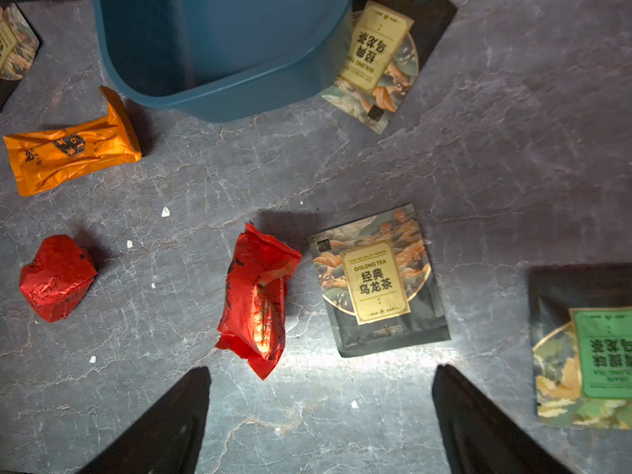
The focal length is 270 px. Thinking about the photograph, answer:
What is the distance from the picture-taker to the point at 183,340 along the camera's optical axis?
23.7 cm

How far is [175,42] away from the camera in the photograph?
21.8 centimetres

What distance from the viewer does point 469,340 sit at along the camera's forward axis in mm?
182

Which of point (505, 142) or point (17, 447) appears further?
point (17, 447)

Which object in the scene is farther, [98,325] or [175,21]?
[98,325]

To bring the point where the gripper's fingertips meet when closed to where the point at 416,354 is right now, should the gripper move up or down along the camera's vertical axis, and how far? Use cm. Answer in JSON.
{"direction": "down", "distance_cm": 2.9}

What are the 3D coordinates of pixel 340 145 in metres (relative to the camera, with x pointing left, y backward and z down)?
(-0.019, -0.198, -0.064)

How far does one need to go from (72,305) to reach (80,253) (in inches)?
2.06

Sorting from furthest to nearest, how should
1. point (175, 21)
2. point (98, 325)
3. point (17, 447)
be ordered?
point (17, 447) > point (98, 325) > point (175, 21)

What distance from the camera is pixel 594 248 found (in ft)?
0.535

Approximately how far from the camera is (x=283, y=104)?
193 millimetres

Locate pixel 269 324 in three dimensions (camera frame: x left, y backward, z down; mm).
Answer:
(29, -170, 52)

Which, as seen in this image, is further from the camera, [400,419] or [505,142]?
[400,419]

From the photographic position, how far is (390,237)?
190 mm

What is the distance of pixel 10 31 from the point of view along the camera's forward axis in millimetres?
271

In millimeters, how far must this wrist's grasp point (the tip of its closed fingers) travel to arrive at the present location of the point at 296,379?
130

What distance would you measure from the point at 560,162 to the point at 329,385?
21.2 cm

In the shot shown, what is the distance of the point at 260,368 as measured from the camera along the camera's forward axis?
0.580 ft

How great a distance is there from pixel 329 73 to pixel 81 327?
0.316m

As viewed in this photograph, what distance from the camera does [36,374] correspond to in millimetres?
282

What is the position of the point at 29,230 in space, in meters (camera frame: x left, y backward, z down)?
(0.300, -0.279, -0.007)

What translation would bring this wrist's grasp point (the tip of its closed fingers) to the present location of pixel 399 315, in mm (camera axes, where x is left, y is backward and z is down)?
(-59, -95, 3)

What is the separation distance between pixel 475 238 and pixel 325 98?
14.1 cm

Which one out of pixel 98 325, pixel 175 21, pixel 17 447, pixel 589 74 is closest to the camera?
pixel 589 74

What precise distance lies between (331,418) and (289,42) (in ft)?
0.888

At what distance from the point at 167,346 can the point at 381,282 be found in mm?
197

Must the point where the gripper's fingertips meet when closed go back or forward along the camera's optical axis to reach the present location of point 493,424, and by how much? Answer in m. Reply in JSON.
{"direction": "back", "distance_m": 0.028}
